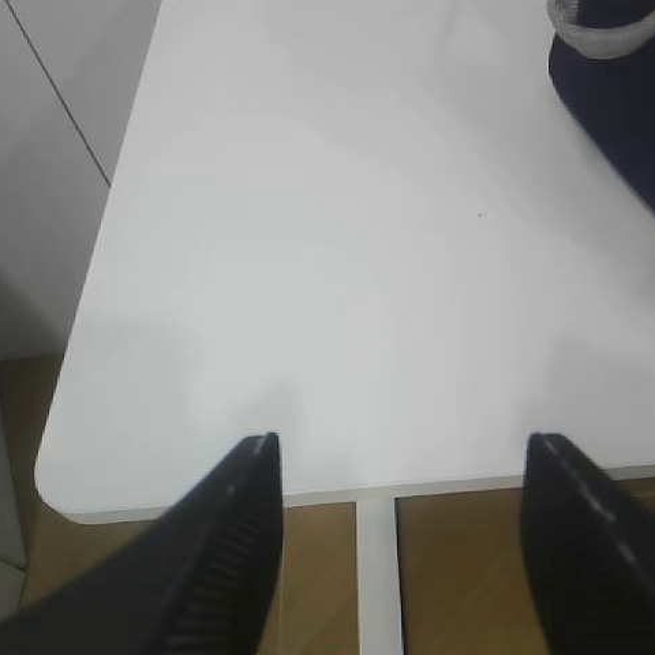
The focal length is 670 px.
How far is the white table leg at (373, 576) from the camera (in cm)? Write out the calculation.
True size ≈ 5.5 cm
Edges: (357, 577), (397, 575)
Size in the image = √((397 − 357)² + (577 − 575)²) = 40 px
Distance = focal length × true size / size in the image = 670 × 5.5 / 40 = 92.1 cm
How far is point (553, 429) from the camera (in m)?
0.363
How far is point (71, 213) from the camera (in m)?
1.021
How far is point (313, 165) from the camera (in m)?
0.492
